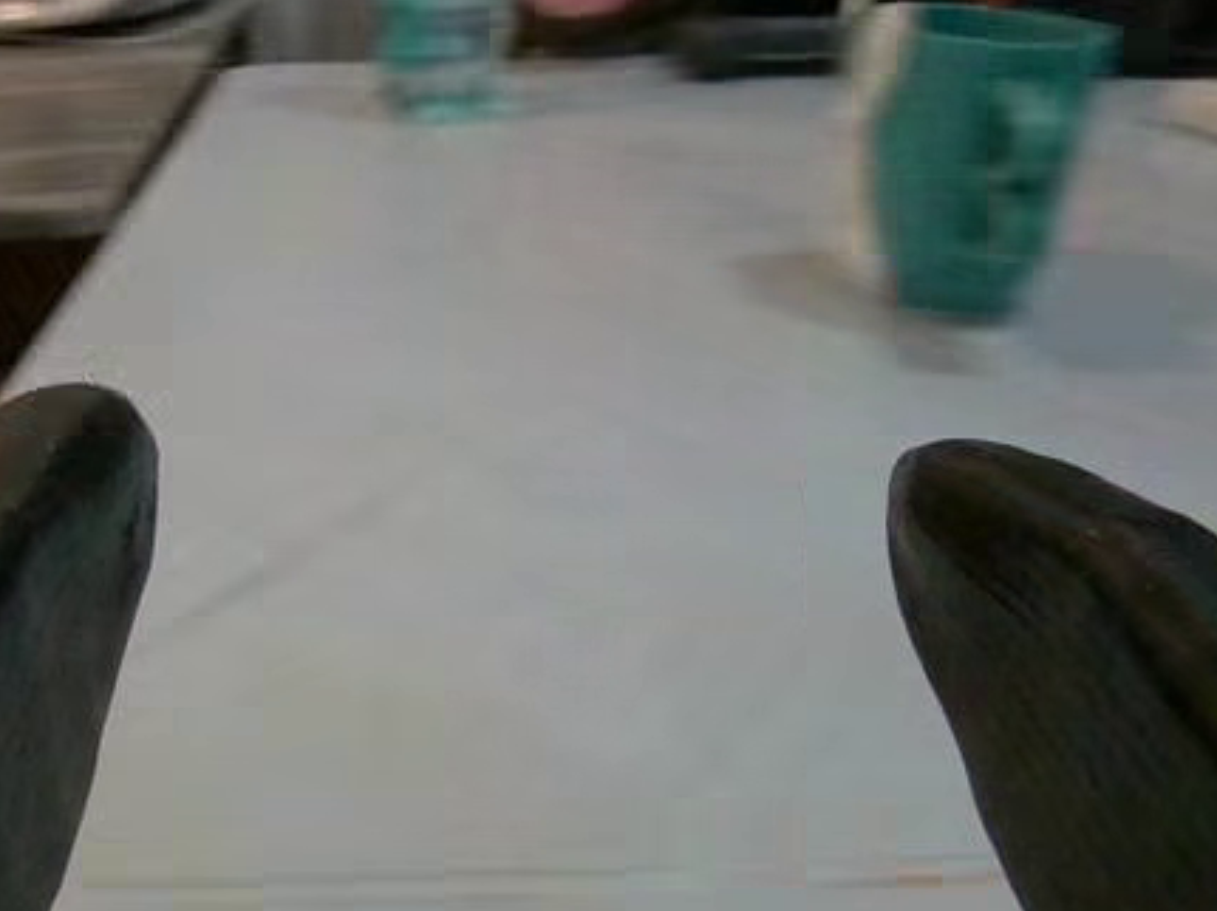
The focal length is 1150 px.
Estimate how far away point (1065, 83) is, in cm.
34.2
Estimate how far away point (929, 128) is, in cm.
35.8
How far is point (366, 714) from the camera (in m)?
0.221
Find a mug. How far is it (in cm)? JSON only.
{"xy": [969, 94], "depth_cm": 34.7}
